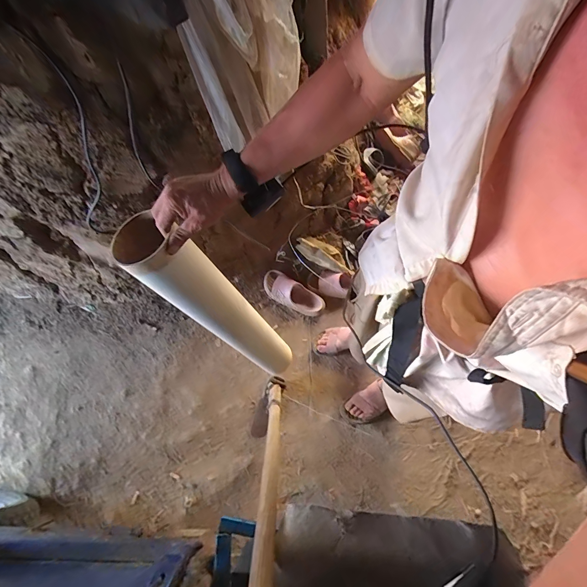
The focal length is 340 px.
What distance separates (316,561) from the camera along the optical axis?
1.596 ft

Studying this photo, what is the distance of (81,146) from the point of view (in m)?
0.77

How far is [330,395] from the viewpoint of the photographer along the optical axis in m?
1.29

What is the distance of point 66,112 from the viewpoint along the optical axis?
2.270ft

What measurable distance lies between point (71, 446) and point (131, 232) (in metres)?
1.04

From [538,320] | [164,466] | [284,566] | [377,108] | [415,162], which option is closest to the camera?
[538,320]

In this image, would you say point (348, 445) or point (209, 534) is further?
point (348, 445)

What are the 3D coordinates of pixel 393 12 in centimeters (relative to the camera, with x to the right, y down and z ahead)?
(9.0, -25.4, 30.4)

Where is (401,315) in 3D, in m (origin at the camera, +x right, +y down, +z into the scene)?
(0.135, 0.027, 0.424)

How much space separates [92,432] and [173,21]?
1.30 m

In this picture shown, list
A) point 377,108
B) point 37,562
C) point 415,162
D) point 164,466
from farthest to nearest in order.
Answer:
point 415,162, point 164,466, point 37,562, point 377,108

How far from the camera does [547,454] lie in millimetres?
1205

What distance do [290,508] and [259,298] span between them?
95.4 cm

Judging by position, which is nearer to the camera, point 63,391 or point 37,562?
point 37,562

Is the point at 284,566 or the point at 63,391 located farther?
the point at 63,391

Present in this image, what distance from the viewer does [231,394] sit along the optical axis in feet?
4.14

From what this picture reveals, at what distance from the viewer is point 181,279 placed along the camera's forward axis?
1.968ft

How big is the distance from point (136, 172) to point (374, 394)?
3.443 ft

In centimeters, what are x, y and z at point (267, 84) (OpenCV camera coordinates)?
(-6.4, -52.0, 84.0)

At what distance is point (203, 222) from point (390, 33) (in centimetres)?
31.6

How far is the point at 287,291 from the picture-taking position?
1.38 m

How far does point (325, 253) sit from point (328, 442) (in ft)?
2.44

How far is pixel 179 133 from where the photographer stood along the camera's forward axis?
843 mm
